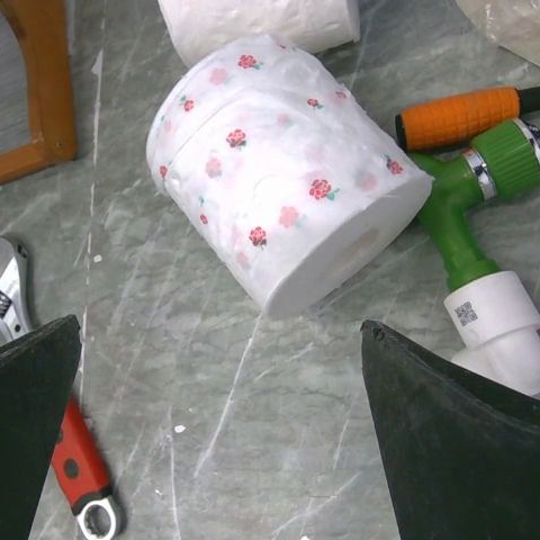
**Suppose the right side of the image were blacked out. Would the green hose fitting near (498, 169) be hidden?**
Yes

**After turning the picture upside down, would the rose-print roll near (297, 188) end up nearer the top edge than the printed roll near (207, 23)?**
Yes

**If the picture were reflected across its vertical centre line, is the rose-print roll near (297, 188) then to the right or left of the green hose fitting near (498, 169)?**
Right

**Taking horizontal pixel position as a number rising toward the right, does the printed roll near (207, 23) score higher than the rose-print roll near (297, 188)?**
No

